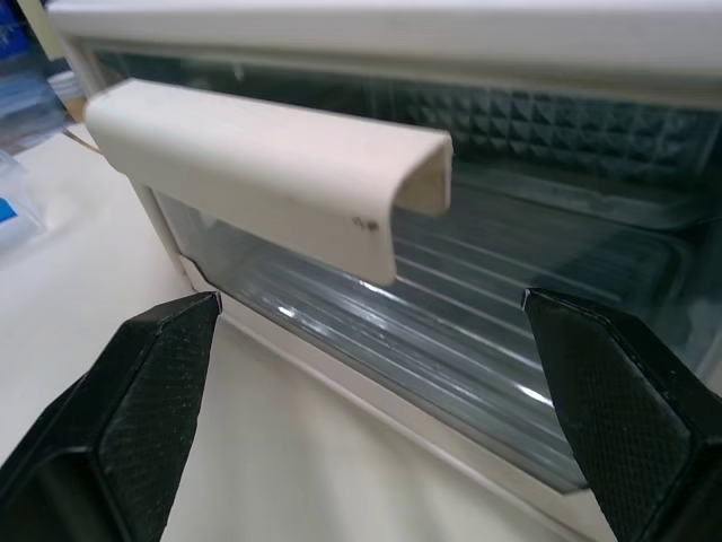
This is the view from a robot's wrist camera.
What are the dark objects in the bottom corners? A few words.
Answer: Black gripper fingers
Estimate how far from the lens pixel (139,26) is. I need it in millimetres. Use a full sentence.
Answer: By my estimate, pixel (139,26) is 155 mm from the camera.
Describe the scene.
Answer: A white toaster oven with a glass door sits on a pale surface, seen up close at an angle. Two black gripper fingers reach in from the lower corners, near the door's white handle. Some blurry plastic items are at the left edge.
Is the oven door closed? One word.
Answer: Yes
Can you tell how far the white bar handle at (271,169) is from the camera? I need it in millimetres. Use a full sentence.
Answer: Looking through the camera, the white bar handle at (271,169) is about 100 mm away.
Guess how far pixel (284,328) is from the lens. I need it in millimetres. Use a full sentence.
Answer: By my estimate, pixel (284,328) is 232 mm from the camera.
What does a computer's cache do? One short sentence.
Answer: It keeps frequently used data close at hand so it can be accessed faster.
